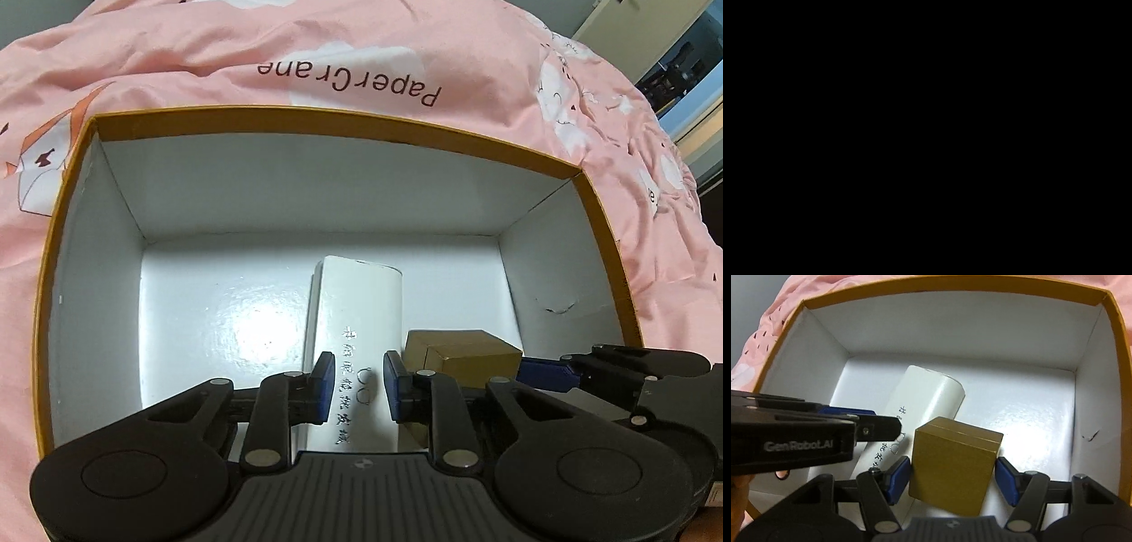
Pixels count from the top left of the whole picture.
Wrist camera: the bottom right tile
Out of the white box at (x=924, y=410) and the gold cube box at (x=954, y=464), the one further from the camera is the white box.
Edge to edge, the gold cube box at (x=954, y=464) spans fifty-two millimetres.
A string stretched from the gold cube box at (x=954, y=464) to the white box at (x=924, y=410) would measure seventy-eight millimetres.
